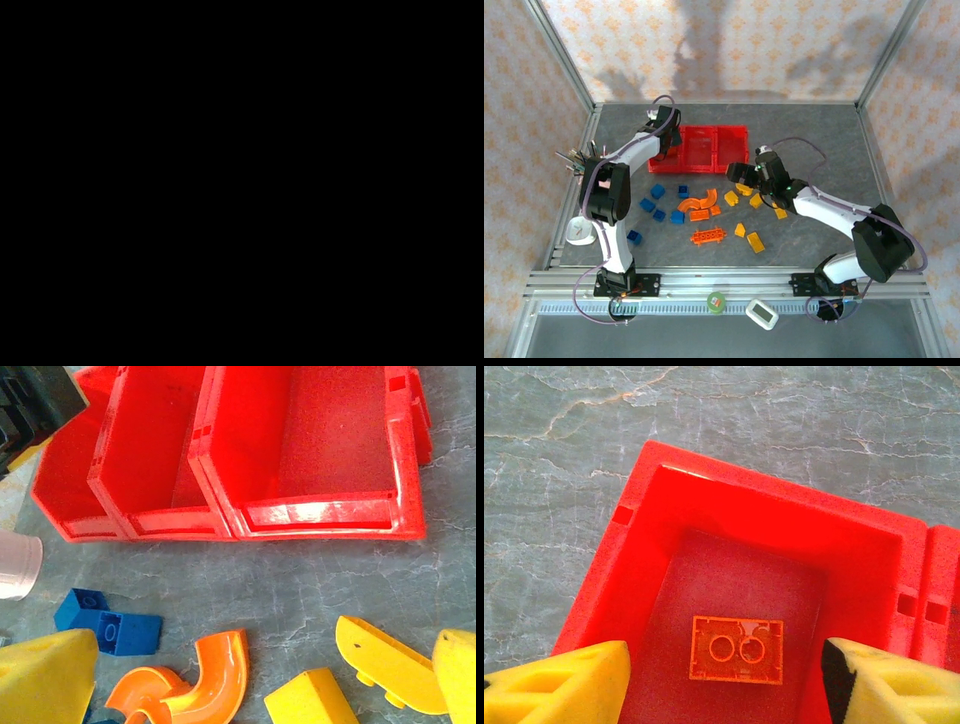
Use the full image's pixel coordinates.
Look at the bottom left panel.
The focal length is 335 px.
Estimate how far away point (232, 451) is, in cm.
21.6
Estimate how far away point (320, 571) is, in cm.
22.4
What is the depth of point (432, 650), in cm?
17.6
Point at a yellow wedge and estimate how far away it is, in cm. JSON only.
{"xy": [317, 702], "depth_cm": 17.1}
